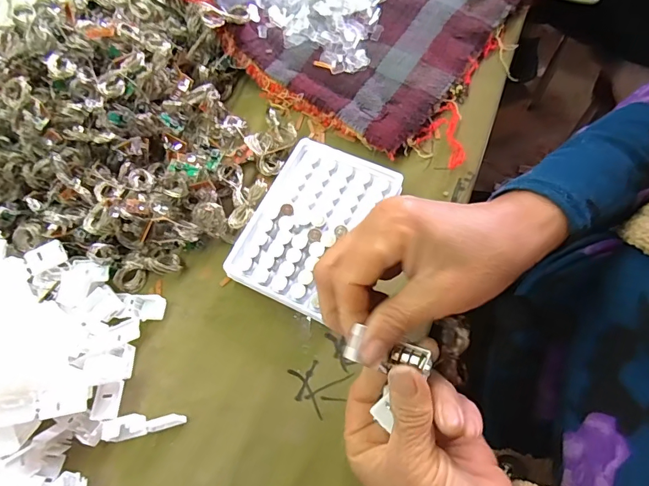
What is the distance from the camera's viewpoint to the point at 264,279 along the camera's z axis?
0.325 m

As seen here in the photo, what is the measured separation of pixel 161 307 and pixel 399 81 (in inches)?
11.04

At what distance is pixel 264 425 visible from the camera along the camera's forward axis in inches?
12.10

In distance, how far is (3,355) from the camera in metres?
0.304

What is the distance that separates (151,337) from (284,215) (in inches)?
5.63

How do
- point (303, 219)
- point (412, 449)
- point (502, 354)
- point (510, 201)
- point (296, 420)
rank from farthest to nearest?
point (502, 354) → point (303, 219) → point (296, 420) → point (510, 201) → point (412, 449)

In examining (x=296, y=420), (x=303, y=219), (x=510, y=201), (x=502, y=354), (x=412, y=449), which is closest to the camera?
(x=412, y=449)

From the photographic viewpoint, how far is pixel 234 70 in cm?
42.3

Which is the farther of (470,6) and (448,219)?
(470,6)

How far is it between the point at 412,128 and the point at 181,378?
0.892 ft

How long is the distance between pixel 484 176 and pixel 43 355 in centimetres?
112.7

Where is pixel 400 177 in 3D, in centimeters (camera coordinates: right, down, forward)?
(6.0, -5.2, 34.6)

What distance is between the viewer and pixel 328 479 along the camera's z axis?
28.9 centimetres

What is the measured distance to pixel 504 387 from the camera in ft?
1.222

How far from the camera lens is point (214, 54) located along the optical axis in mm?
418

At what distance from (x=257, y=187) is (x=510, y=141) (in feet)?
3.452

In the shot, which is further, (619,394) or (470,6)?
(470,6)

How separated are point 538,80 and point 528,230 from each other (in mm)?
1263

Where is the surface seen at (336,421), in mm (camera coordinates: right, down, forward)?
(8, 124, 302)

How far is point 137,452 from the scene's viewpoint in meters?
0.311

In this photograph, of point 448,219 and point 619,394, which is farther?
point 619,394

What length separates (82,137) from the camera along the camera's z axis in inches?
13.97

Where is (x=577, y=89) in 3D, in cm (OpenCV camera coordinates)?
(72.6, -44.0, 124.8)
